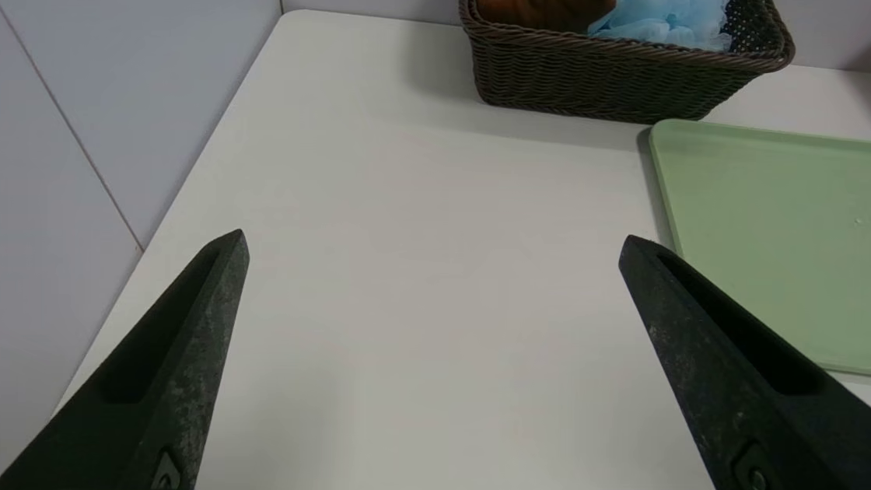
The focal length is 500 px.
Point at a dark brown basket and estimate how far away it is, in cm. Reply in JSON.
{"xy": [628, 80], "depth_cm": 46.4}
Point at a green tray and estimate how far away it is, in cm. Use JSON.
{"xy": [781, 199], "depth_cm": 45.4}
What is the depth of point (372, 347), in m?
0.355
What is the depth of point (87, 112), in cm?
31.6
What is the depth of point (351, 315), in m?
0.371
